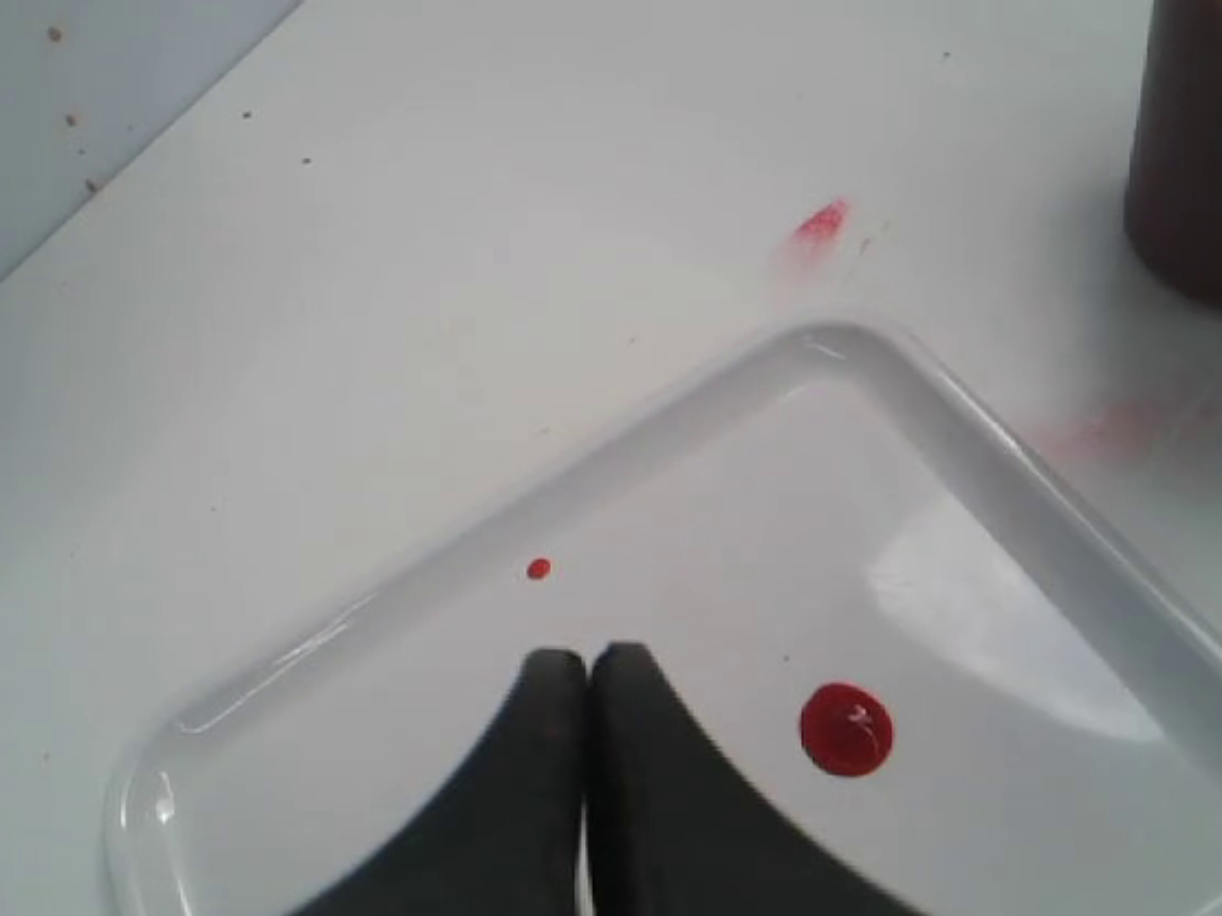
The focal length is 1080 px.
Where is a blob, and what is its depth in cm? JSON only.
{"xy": [846, 732], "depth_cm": 25.9}
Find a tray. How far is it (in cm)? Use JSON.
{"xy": [824, 342], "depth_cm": 31.5}
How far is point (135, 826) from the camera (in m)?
0.303
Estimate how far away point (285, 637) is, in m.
0.317
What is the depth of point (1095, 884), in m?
0.229
